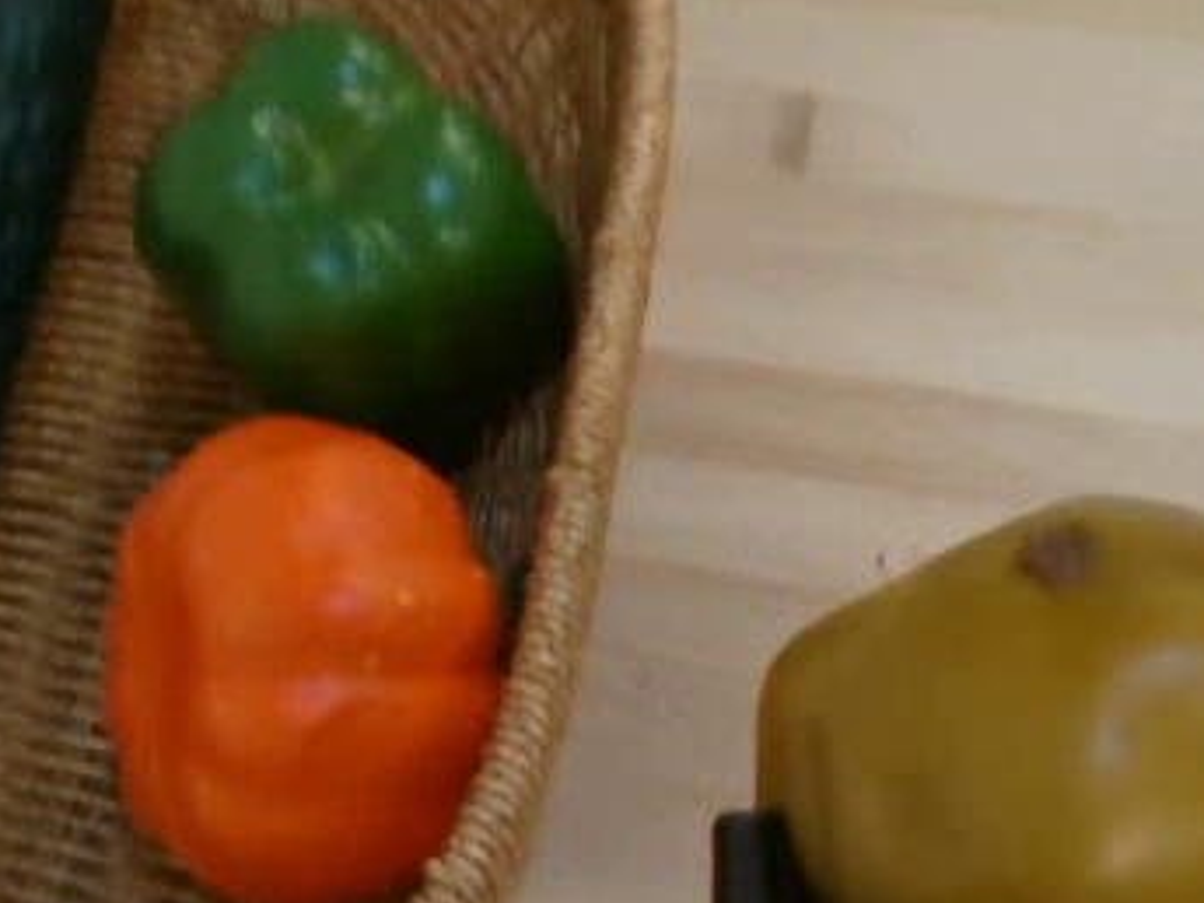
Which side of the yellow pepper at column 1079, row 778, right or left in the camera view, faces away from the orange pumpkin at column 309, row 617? right
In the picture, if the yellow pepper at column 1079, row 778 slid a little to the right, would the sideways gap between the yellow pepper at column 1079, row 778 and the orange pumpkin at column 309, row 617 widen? yes
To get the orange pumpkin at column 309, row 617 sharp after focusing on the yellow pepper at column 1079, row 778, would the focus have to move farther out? yes
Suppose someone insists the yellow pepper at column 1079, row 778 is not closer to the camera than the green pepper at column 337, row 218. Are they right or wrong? wrong
